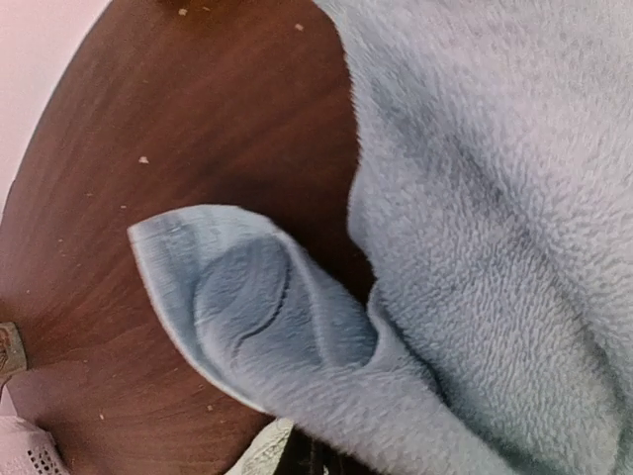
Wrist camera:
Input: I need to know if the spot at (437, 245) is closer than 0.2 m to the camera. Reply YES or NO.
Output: YES.
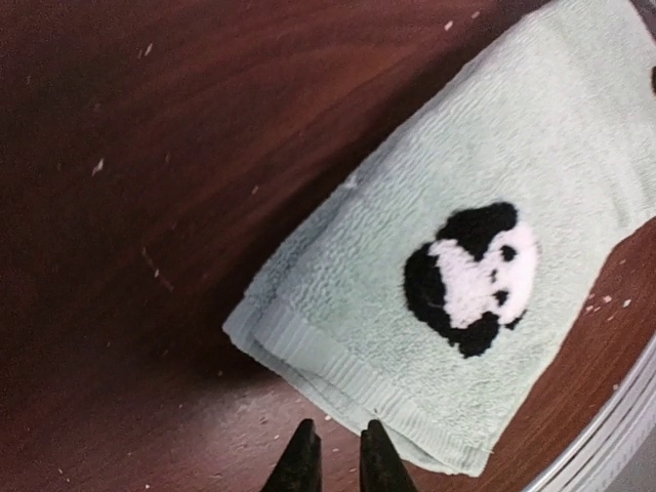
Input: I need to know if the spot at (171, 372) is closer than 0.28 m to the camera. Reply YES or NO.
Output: YES.
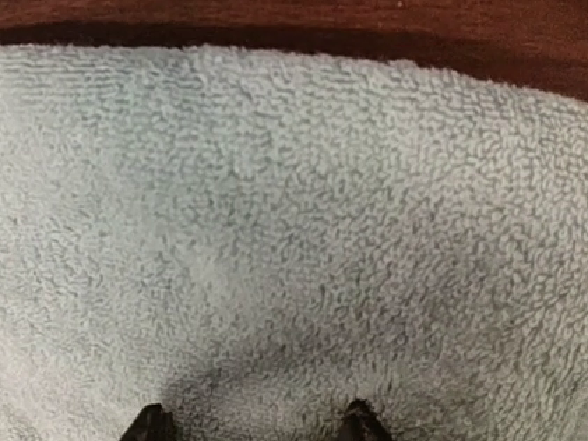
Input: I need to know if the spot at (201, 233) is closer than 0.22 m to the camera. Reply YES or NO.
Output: YES.
